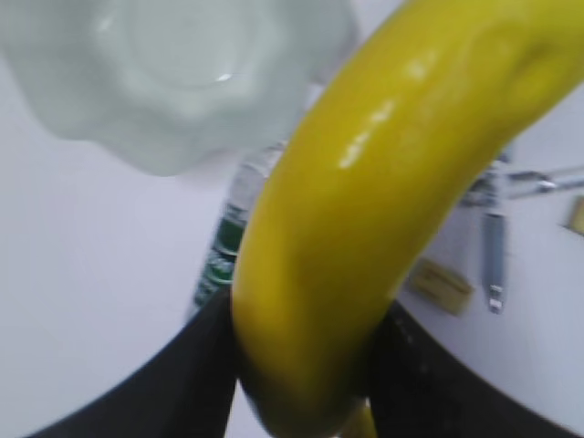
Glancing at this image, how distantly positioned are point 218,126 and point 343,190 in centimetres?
24.0

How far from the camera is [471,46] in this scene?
0.073 meters

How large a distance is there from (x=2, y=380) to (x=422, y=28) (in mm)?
379

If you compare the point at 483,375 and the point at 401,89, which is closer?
the point at 401,89

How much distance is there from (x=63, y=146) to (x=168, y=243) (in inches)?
4.05

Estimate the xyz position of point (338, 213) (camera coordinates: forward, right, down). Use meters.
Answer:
(0.079, 0.008, 0.002)

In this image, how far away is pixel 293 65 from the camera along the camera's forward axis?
290mm

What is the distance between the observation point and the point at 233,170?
304 mm

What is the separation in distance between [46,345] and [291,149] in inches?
12.43

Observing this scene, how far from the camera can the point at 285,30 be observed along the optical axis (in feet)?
0.979

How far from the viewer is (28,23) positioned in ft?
0.889

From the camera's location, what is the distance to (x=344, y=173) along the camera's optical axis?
3.04 inches

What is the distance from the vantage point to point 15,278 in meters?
0.326

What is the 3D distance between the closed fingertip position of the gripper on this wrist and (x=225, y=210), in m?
0.192

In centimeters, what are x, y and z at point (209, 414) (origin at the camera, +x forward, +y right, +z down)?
(8.6, -1.6, 4.0)

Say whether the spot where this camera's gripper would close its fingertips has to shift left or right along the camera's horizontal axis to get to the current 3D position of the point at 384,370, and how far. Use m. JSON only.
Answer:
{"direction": "right", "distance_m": 0.017}

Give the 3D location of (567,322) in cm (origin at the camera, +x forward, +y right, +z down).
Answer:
(27.8, 16.8, 7.4)

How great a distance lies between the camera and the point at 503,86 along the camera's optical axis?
7.5cm

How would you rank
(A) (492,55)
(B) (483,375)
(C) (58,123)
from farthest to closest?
(C) (58,123) → (B) (483,375) → (A) (492,55)

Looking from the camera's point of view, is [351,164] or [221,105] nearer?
[351,164]

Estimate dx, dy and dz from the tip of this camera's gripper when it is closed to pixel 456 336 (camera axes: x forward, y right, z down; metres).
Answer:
(0.166, 0.101, 0.049)

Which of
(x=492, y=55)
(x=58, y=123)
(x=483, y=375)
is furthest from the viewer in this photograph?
(x=58, y=123)

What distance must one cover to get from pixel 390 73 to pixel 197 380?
0.204 feet

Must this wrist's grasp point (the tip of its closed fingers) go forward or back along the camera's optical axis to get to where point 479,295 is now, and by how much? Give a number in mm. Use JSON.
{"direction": "forward", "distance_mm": 164}

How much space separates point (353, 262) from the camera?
0.273 ft

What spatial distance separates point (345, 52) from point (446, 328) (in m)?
0.189

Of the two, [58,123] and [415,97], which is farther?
[58,123]
